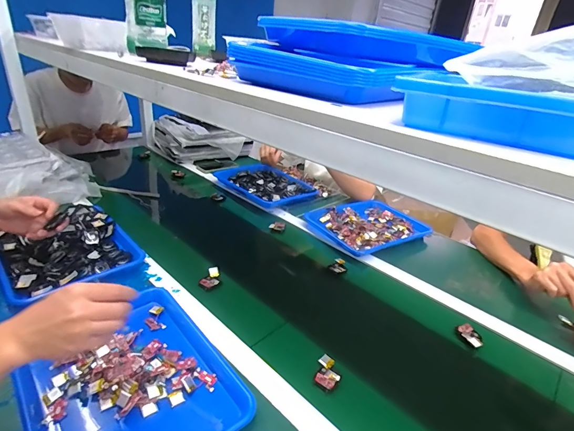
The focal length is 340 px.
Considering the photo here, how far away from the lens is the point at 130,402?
467mm

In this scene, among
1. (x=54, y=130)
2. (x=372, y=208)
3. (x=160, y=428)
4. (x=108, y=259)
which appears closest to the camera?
(x=160, y=428)

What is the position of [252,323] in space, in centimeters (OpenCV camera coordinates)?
(-6.7, 20.7, 65.4)

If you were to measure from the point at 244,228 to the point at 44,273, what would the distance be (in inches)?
22.45

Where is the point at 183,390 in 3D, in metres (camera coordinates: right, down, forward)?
(-0.151, 0.254, 0.495)

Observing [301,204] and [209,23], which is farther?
[301,204]

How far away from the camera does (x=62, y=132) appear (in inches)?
55.51

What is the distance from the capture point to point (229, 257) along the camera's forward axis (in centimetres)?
114.0

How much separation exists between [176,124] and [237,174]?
38.0 cm

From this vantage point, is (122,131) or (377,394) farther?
(122,131)

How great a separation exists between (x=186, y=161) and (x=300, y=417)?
990mm

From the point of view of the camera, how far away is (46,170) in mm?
922

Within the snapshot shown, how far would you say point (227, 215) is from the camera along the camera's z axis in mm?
1054

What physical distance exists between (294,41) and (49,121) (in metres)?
1.39

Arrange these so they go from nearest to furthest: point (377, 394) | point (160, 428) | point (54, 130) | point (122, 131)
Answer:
point (160, 428)
point (377, 394)
point (54, 130)
point (122, 131)

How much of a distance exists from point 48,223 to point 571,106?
74.6cm

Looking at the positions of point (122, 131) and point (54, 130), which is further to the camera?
point (122, 131)

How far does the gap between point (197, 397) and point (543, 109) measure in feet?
1.74

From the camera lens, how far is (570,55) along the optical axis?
0.24m

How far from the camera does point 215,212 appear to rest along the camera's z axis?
3.494ft

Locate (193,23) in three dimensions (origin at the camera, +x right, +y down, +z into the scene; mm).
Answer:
(-250, -514, 916)

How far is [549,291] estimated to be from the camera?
69.7cm

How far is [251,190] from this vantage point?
1.10 metres
